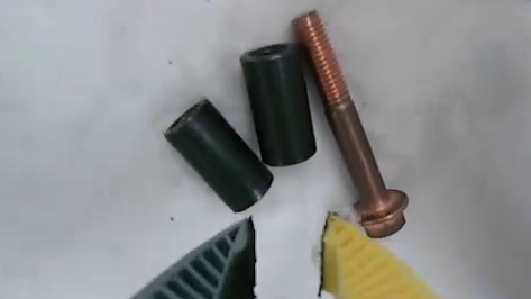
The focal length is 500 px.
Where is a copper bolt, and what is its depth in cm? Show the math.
Location: (342, 124)
Edge pixels: (313, 11), (392, 234)
Size in pixels = √((392 - 313)² + (234 - 11)²) = 237 px
True size ≈ 7.8 cm
Distance from the camera = focal length × true size / size in pixels = 500 × 7.8 / 237 = 16.5 cm
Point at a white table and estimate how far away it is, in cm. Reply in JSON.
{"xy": [493, 106], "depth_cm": 16.6}
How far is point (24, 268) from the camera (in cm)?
19.4
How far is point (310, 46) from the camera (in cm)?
15.6
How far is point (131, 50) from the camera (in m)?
0.164
